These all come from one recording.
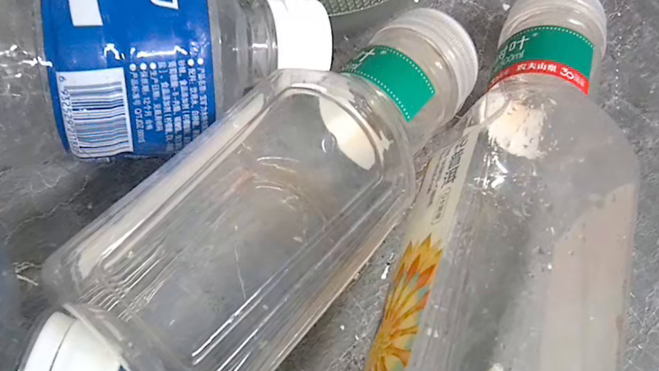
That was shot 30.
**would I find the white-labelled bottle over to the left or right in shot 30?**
left

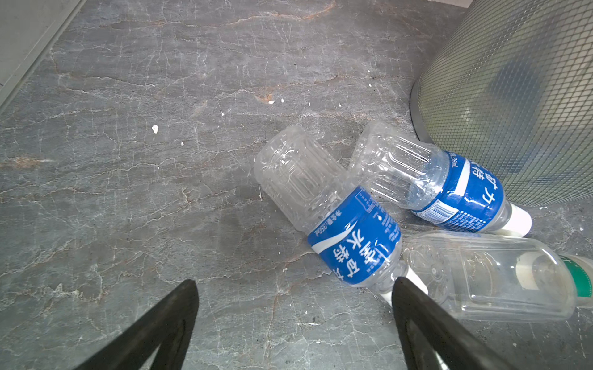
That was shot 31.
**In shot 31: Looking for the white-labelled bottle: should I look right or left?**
right

